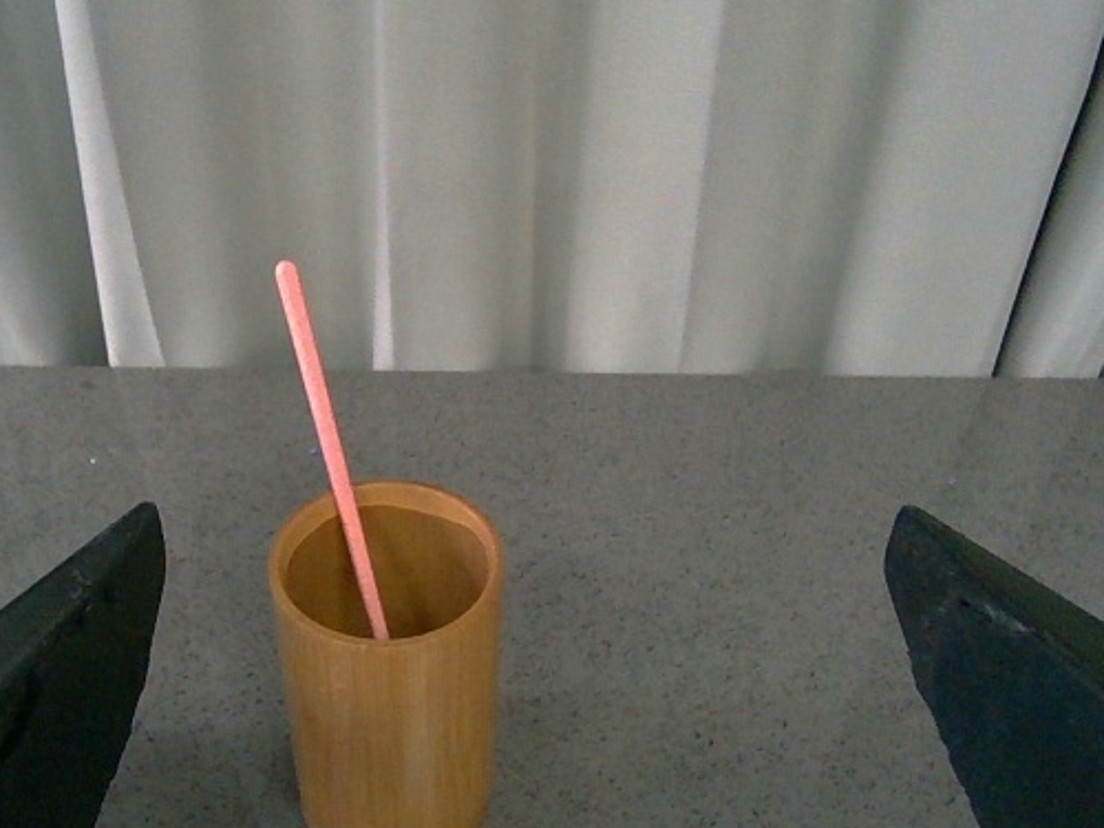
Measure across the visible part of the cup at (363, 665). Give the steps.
Real size ≈ 7.3 cm
Edges: (283, 665), (495, 665)
Size in pixels = 495 - 283 = 212 px
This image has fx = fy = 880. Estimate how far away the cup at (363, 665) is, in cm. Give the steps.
Distance from the camera = focal length * real size / size in pixels = 880 * 7.3 / 212 = 30.3 cm
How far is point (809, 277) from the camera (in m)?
0.632
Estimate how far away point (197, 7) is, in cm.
53.5
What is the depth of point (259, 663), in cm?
42.7
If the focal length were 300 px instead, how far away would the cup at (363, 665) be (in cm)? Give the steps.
Distance from the camera = focal length * real size / size in pixels = 300 * 7.3 / 212 = 10.3 cm
